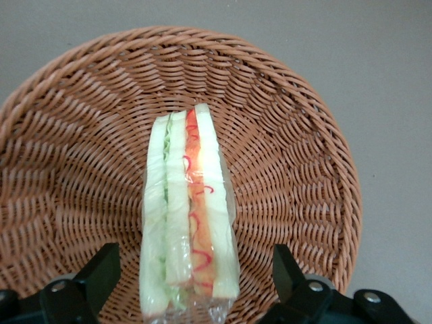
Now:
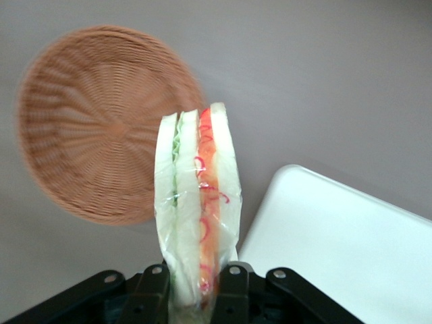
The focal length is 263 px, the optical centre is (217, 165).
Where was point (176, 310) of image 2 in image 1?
moved
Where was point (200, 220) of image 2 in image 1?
moved
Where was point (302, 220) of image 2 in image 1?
out of view
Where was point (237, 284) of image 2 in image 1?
on the gripper
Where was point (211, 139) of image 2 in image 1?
moved
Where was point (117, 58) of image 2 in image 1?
[218, 95]
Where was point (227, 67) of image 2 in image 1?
[368, 158]
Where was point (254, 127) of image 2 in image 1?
[382, 257]
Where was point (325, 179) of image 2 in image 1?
out of view
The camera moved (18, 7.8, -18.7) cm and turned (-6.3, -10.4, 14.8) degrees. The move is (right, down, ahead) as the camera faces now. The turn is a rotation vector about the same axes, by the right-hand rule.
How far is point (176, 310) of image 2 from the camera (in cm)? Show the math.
Same point in image 1: it moved, so can't triangulate
Depth by eye ~ 11.1 cm
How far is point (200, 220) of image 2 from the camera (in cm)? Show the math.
Same point in image 1: it moved, so can't triangulate
Depth by eye ~ 12.9 cm
